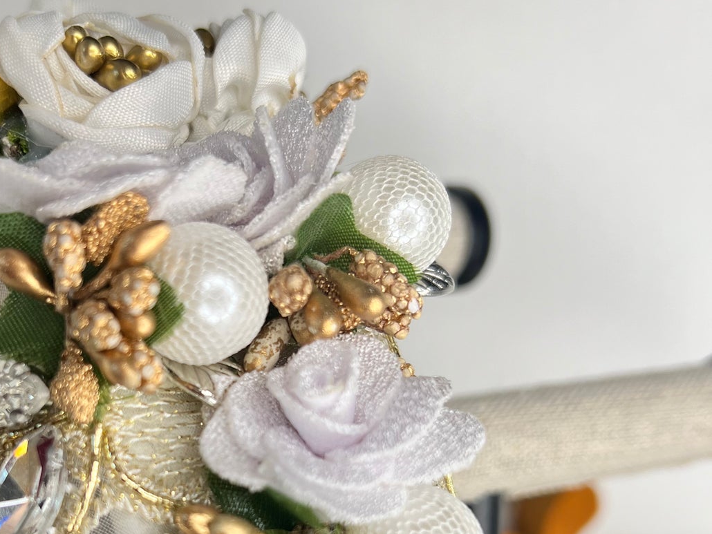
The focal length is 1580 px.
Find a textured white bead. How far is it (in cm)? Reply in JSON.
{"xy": [211, 291], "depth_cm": 19.6}
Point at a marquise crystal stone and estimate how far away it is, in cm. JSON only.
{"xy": [23, 500], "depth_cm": 19.6}
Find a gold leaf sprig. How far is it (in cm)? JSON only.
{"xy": [97, 298], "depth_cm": 19.6}
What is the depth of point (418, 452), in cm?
20.0
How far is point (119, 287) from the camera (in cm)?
19.3
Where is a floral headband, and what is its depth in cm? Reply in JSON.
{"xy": [214, 463], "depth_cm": 19.8}
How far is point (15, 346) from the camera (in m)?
0.20
